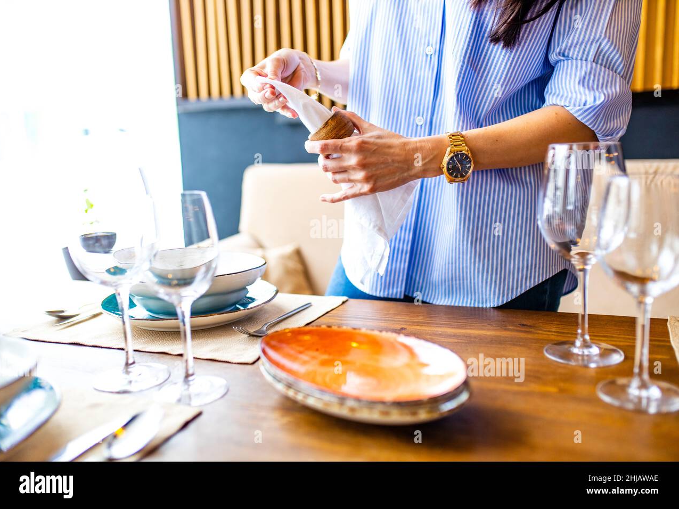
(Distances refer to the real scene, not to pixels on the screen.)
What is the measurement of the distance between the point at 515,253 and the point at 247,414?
716mm

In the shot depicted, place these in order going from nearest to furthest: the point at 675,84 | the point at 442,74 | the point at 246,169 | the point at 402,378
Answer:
the point at 402,378 < the point at 442,74 < the point at 675,84 < the point at 246,169

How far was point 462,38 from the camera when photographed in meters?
1.04

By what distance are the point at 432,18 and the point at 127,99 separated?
9.41 ft

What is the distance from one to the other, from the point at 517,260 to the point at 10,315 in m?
0.94

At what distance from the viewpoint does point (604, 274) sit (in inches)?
77.9

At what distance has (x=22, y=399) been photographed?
1.85 feet

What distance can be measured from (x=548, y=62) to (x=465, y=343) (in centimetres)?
61

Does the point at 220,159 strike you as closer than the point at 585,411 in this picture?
No

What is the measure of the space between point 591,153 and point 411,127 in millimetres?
581

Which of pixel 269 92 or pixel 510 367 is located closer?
pixel 510 367

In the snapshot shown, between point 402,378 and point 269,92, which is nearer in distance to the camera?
point 402,378

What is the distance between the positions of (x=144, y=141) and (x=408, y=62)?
2.72 m

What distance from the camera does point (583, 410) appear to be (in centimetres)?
55

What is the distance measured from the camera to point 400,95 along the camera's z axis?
3.86 feet

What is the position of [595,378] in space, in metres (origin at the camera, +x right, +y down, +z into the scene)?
(0.29, 0.14, 0.63)

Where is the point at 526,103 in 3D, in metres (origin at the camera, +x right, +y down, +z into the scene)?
(0.37, -0.30, 1.10)

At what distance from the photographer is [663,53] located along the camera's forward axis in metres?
2.16

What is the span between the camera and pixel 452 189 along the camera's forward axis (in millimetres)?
1115

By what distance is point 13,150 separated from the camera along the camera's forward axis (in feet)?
11.2

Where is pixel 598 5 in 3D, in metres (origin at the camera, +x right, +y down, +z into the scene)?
(0.44, -0.42, 0.93)

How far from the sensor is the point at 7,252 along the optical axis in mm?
3382
